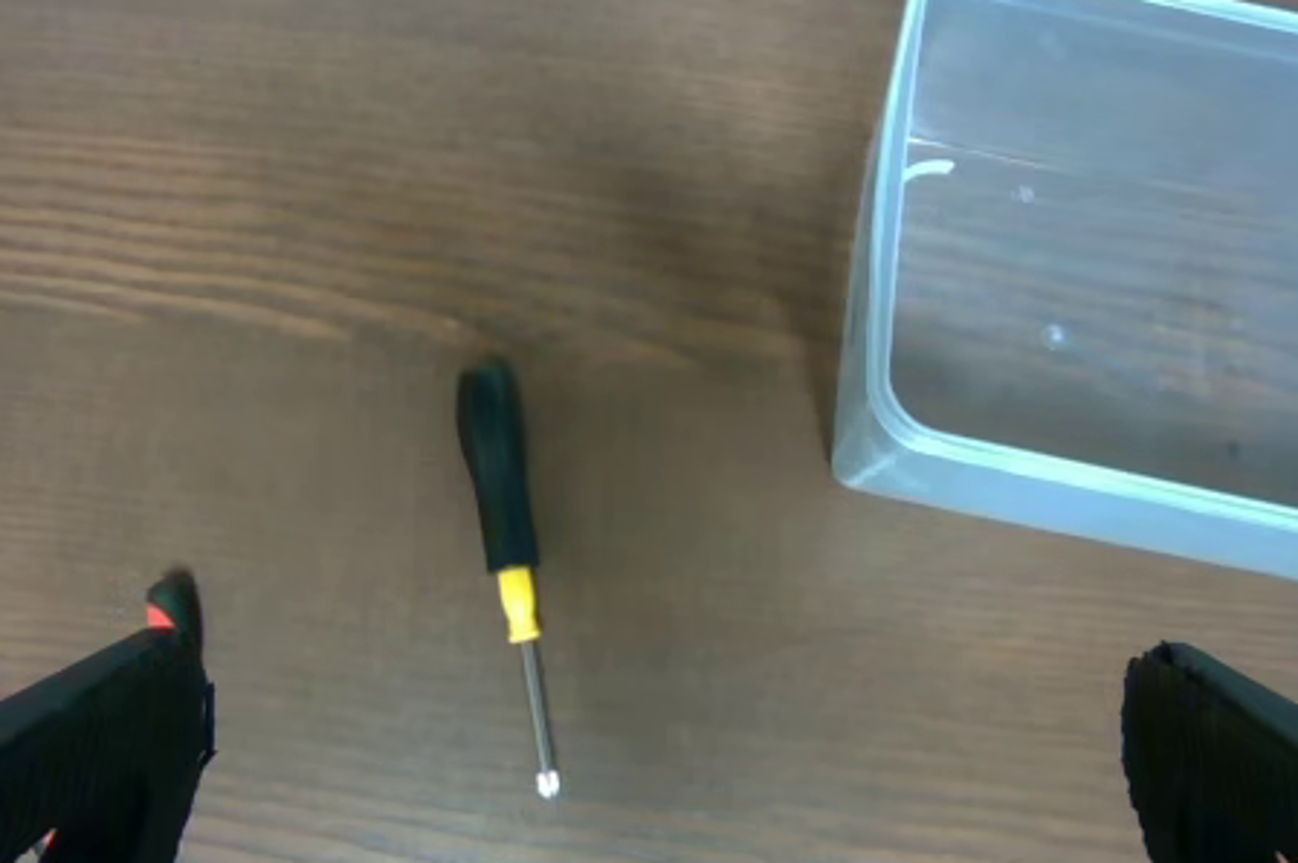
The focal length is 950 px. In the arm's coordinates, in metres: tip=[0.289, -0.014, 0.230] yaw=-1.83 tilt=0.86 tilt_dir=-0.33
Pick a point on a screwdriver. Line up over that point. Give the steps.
Screwdriver: at (485, 386)
Going straight down, the gripper lands at: (600, 736)
Gap right in the picture ≈ -0.047 m
Gap up in the picture ≈ 0.119 m
Picture right, in the arm's axes = (cos(yaw), sin(yaw)) = (cos(-1.83), sin(-1.83)) = (-0.256, -0.967)
Picture up, in the arm's axes = (-sin(yaw), cos(yaw)) = (0.967, -0.256)
Move = gap right * picture right + gap up * picture up = -0.047 * (-0.256, -0.967) + 0.119 * (0.967, -0.256) = (0.127, 0.015) m
New position = tip + move = (0.289, -0.014) + (0.127, 0.015) = (0.416, 0.001) m
Distance to move = sqrt(0.127^2 + 0.015^2) = 0.128 m
Lined up already (within 0.02 m)? 0.128 >= 0.02, so no
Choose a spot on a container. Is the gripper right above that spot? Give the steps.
Container: at (1221, 325)
Going straight down, the gripper lands at: (600, 736)
Gap right in the picture ≈ 0.251 m
Gap up in the picture ≈ 0.161 m
Picture right, in the arm's axes = (cos(yaw), sin(yaw)) = (cos(-1.83), sin(-1.83)) = (-0.256, -0.967)
Picture up, in the arm's axes = (-sin(yaw), cos(yaw)) = (0.967, -0.256)
Move = gap right * picture right + gap up * picture up = 0.251 * (-0.256, -0.967) + 0.161 * (0.967, -0.256) = (0.091, -0.284) m
New position = tip + move = (0.289, -0.014) + (0.091, -0.284) = (0.380, -0.298) m
Distance to move = sqrt(0.091^2 + (-0.284)^2) = 0.298 m
Lined up (within 0.02 m)? 0.298 >= 0.02, so no
